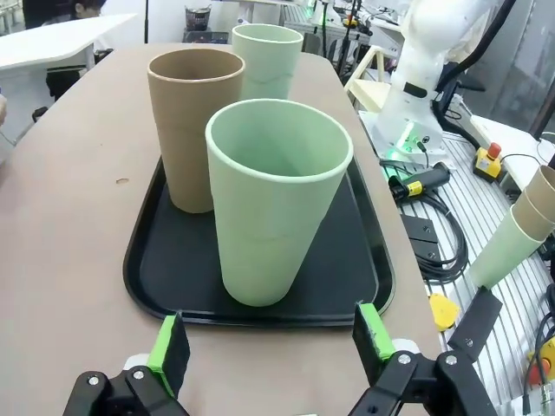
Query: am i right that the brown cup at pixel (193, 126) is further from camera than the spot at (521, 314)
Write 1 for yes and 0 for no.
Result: 0
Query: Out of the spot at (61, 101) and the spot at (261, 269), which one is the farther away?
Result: The spot at (61, 101)
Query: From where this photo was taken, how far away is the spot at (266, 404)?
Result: 21.6cm
